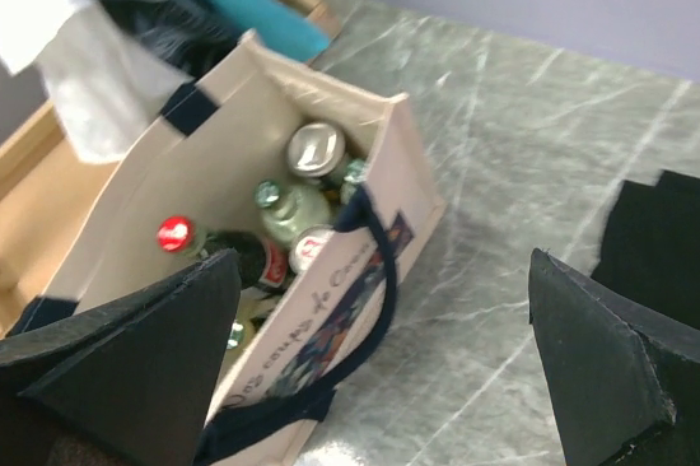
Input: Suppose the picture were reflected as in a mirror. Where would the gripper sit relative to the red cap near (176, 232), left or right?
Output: left
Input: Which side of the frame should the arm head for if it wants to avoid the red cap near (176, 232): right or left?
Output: right
